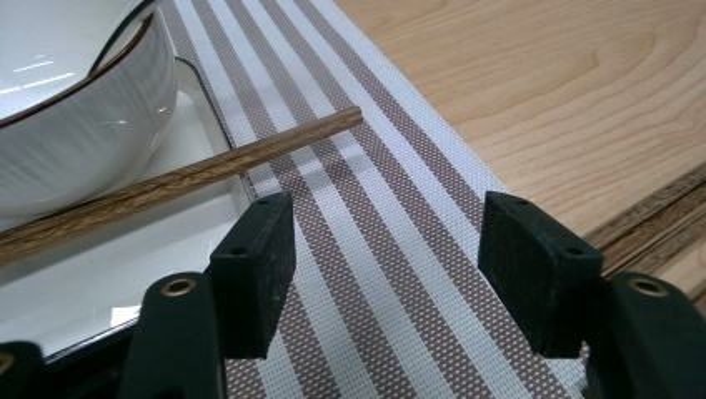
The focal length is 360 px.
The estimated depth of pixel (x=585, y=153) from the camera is 18.0 centimeters.
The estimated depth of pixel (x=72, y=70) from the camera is 16.5 centimeters.
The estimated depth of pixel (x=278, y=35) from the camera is 24.2 centimeters.
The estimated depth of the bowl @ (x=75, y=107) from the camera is 10.5 centimeters.
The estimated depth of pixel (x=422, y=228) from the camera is 15.7 centimeters.
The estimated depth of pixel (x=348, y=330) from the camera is 13.3 centimeters.
